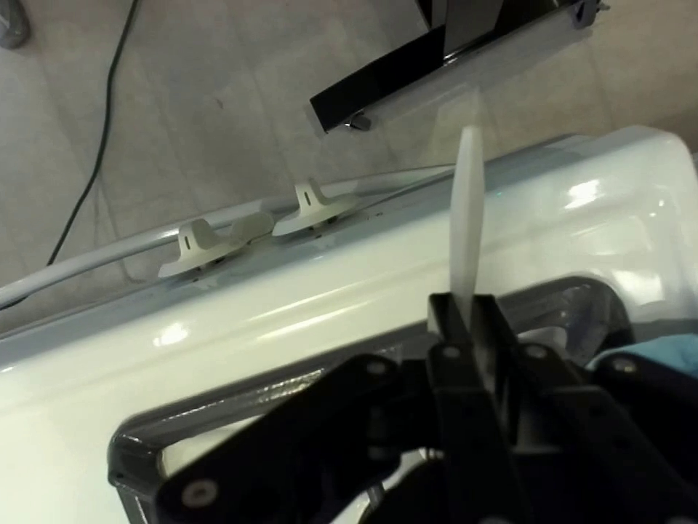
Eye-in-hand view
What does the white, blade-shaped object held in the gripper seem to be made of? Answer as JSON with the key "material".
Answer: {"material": "plastic"}
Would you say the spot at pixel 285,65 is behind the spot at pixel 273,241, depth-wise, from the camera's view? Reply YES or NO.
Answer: YES
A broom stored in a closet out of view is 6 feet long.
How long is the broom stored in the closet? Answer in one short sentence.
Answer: The broom is 6 feet long.
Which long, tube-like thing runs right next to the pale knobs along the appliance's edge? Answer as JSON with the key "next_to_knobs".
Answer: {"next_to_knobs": "a pale rail or handle bar"}
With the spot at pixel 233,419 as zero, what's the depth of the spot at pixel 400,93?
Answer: 32.6 inches
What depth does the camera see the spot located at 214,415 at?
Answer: 10.6 inches
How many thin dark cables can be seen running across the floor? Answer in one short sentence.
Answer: There is one dark cable on the floor.
